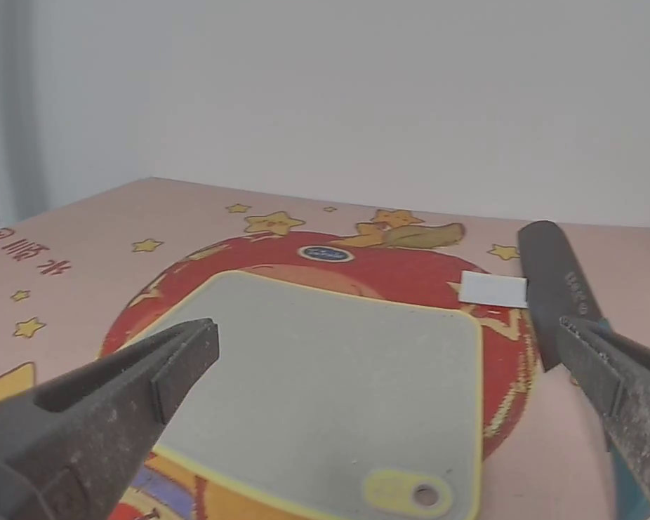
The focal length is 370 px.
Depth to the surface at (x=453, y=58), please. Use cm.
Looks like 44.4 cm.
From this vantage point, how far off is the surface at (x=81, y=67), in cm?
About 68.6 cm from the camera.
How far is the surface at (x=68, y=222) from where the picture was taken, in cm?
Close to 50.5 cm.
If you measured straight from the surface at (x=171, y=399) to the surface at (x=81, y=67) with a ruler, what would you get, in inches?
Estimated: 35.7 in.
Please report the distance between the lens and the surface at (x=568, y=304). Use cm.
I'd say 24.9 cm.
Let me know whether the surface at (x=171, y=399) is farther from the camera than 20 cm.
no
